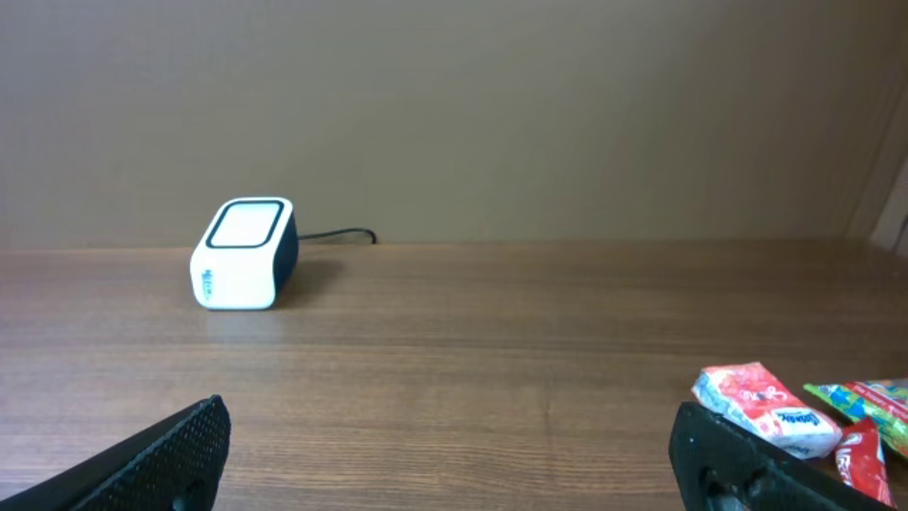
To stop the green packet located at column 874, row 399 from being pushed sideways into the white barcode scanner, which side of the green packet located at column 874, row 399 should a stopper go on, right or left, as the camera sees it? left
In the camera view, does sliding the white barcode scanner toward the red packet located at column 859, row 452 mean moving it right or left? right
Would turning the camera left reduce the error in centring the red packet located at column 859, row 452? no
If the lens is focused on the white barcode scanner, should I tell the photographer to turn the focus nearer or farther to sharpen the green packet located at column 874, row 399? nearer
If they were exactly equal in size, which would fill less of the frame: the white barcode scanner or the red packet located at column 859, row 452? the white barcode scanner
